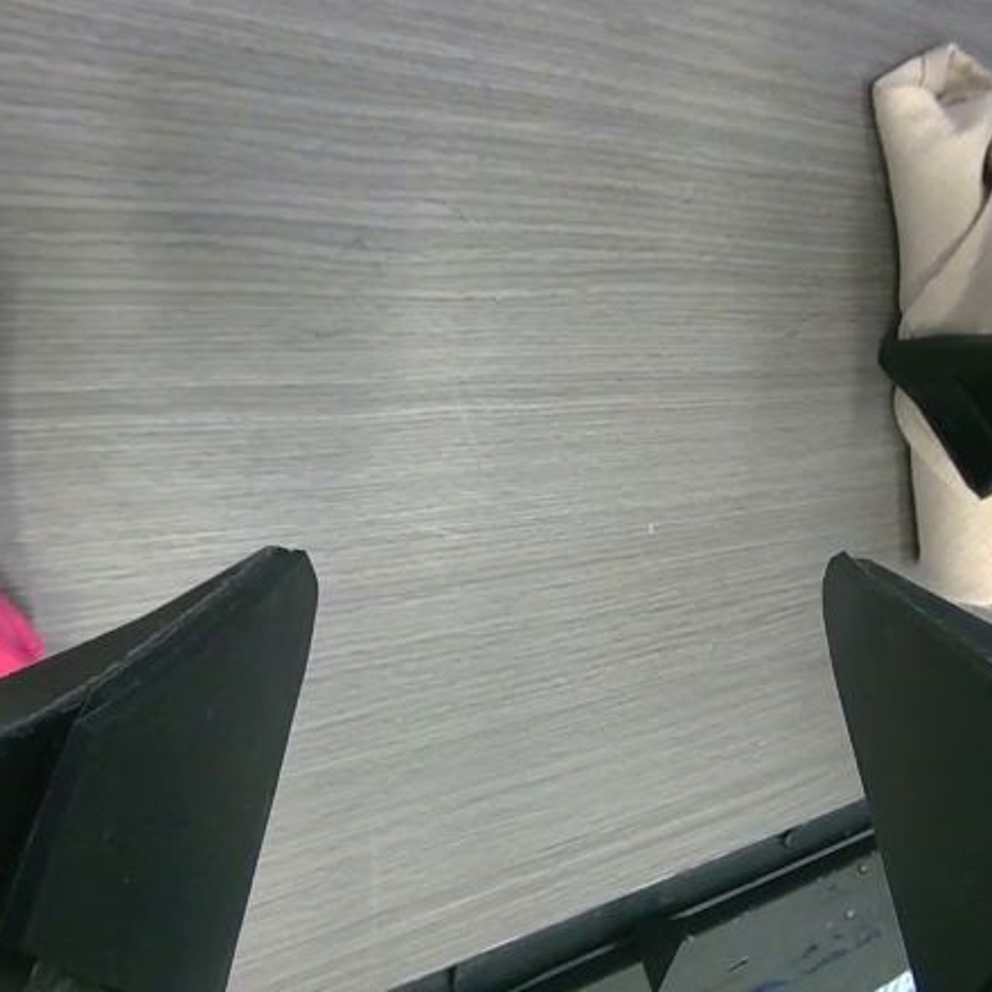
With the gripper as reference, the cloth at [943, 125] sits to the right.
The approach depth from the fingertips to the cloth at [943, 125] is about 23.7 cm.
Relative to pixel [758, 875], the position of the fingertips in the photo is higher.
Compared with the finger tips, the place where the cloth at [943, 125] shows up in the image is higher.
